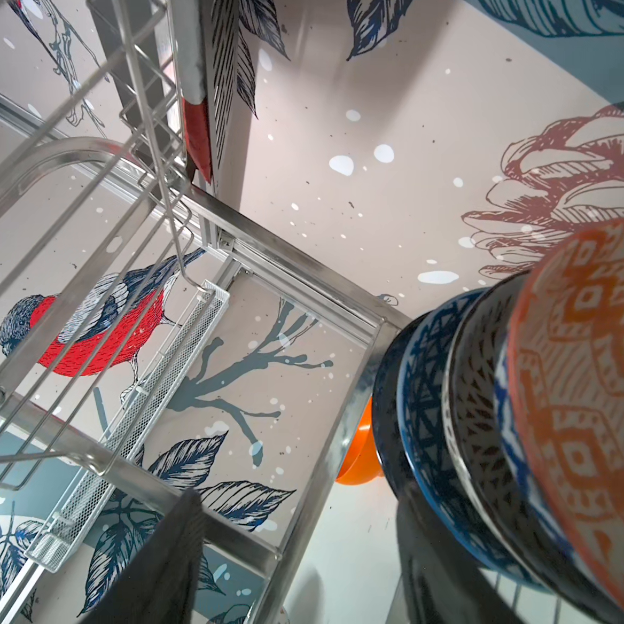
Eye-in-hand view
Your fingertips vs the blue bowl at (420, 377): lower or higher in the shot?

Lower

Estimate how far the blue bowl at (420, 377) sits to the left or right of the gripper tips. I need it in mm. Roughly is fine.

54 millimeters right

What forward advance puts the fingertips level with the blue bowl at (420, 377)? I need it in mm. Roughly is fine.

Approx. 62 millimeters

